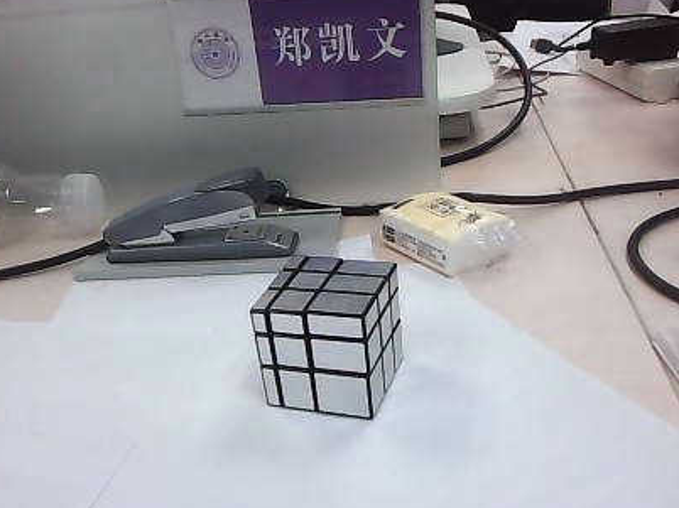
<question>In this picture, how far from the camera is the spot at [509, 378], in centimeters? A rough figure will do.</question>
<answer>roughly 39 cm</answer>
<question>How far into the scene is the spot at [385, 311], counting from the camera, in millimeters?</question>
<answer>roughly 376 mm</answer>
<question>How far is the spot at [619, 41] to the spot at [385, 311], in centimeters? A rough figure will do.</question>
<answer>roughly 53 cm</answer>
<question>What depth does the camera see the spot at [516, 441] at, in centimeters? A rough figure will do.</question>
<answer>roughly 34 cm</answer>
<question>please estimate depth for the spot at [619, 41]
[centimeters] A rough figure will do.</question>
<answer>roughly 77 cm</answer>
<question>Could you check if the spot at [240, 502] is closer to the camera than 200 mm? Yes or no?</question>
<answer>no</answer>
